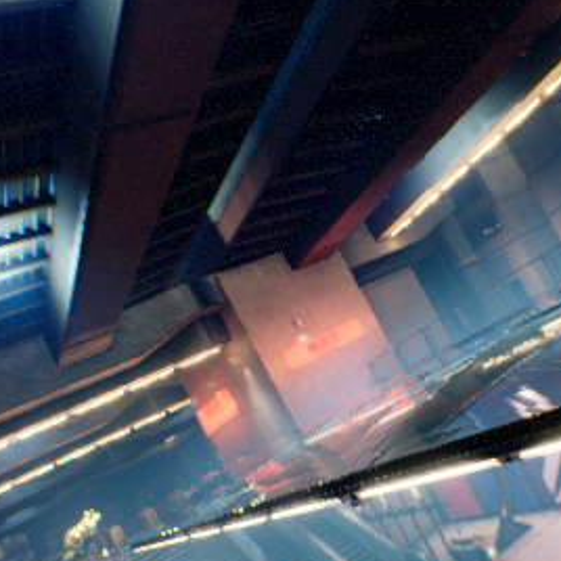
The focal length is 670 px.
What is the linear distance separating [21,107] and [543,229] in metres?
42.1

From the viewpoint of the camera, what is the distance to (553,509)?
2303cm

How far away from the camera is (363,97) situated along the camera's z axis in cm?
2225

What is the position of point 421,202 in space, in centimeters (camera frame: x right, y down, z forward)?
(689, -357, 3196)

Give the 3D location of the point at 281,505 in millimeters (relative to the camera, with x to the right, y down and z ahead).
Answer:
(35, 2499, 7163)

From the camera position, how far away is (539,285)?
153 ft

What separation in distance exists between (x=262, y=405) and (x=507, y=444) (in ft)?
94.2

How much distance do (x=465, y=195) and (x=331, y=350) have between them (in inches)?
982

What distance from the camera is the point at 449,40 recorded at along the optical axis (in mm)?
19944

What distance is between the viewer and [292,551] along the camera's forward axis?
27.4 metres

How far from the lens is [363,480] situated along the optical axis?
18.9 ft

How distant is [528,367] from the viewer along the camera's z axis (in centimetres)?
1640

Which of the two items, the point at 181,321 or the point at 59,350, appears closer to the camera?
the point at 59,350

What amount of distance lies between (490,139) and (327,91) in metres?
10.5

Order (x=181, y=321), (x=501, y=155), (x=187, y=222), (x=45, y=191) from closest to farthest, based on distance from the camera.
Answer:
(x=45, y=191), (x=187, y=222), (x=181, y=321), (x=501, y=155)

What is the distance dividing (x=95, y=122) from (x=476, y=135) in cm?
1802

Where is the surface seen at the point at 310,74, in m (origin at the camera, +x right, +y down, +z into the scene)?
(1.03, -5.84, 20.32)

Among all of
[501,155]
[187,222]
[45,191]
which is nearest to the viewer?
[45,191]

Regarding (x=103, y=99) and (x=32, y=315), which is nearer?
(x=103, y=99)

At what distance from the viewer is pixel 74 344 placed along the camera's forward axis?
83.9 feet

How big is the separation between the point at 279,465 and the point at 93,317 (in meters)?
12.3

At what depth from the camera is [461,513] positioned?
1107 inches

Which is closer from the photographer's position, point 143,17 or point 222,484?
point 143,17
